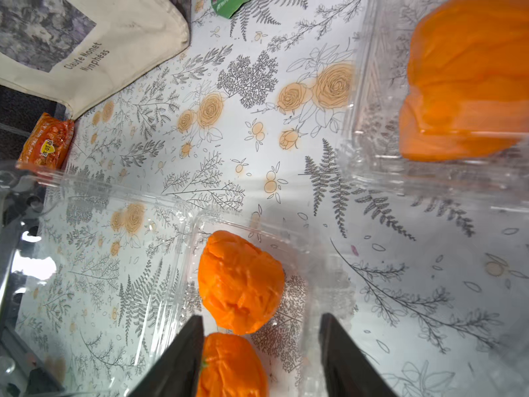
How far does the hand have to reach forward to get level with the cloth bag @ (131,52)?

33.7 centimeters

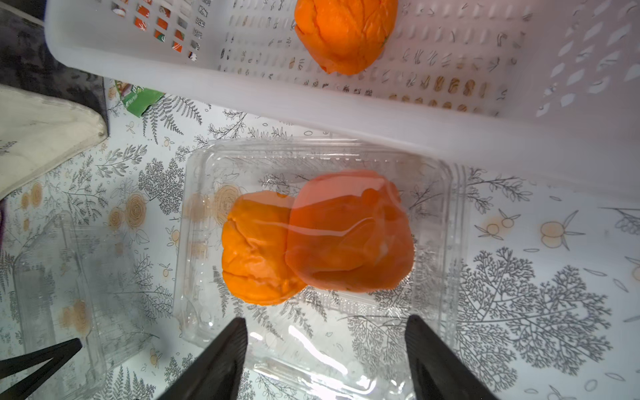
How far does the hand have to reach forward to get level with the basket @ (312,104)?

2.7 centimeters

